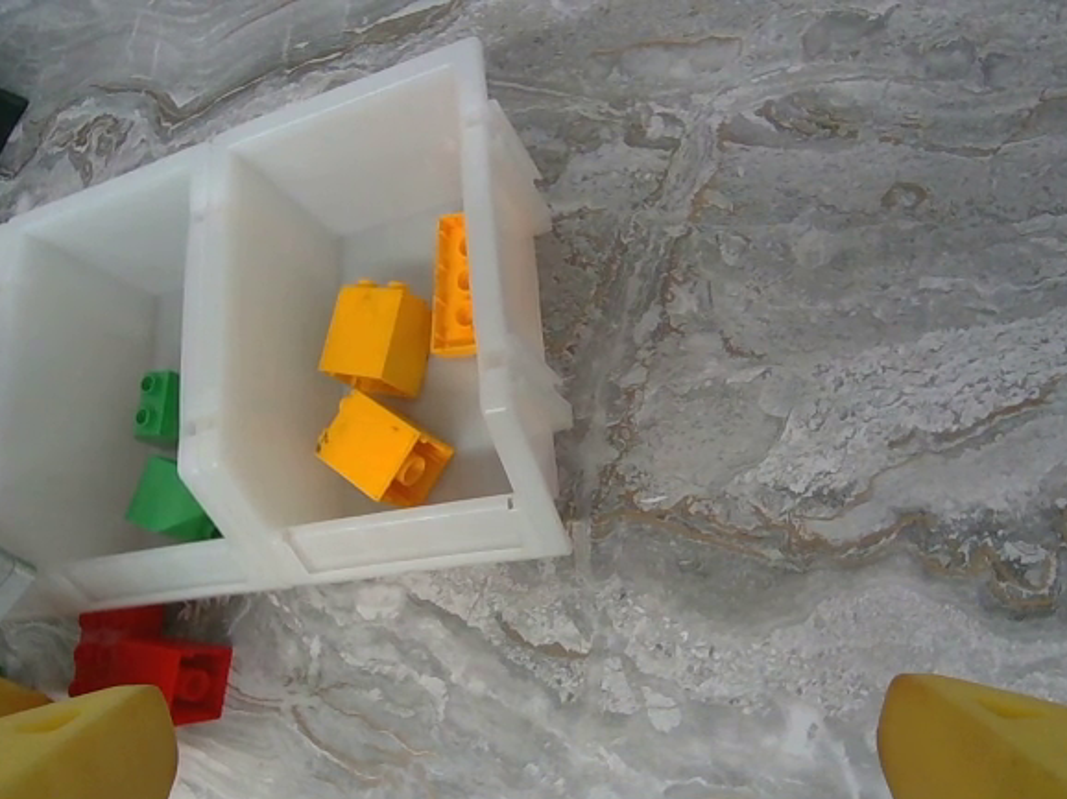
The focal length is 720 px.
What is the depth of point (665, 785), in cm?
25.1
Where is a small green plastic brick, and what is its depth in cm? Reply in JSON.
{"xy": [157, 416], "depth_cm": 34.2}
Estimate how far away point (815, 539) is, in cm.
25.0
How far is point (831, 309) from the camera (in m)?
0.265
